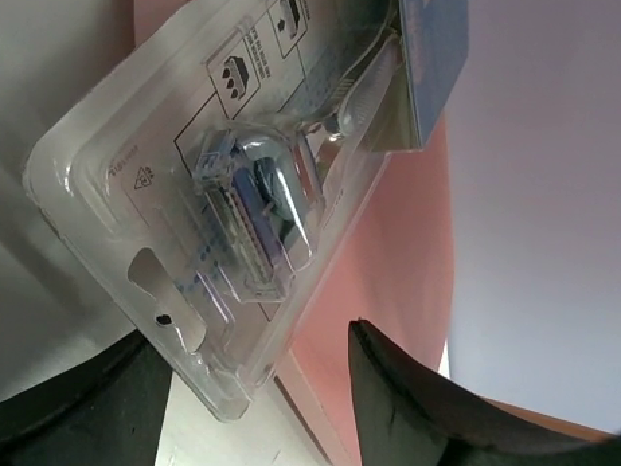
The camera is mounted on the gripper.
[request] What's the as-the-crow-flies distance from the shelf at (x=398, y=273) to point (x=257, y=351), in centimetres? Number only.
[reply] 16.0
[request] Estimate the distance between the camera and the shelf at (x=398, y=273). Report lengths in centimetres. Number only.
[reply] 28.8
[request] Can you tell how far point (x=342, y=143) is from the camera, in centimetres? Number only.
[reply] 15.9
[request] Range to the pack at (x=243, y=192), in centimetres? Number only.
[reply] 12.0
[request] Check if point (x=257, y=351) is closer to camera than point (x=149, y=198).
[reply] No
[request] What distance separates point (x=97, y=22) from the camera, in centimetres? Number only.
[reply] 12.8
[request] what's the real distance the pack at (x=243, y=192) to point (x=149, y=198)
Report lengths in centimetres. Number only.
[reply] 2.4
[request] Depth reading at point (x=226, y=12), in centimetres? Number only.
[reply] 12.2
